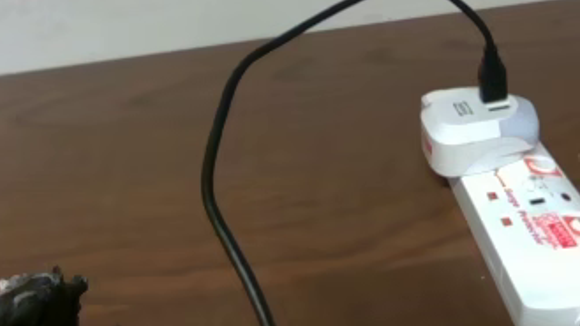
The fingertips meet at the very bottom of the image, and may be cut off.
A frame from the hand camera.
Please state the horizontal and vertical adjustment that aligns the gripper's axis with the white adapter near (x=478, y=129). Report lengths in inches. right: 2.9 inches, then down: 3.0 inches
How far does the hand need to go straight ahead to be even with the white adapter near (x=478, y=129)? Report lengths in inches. 8.9 inches
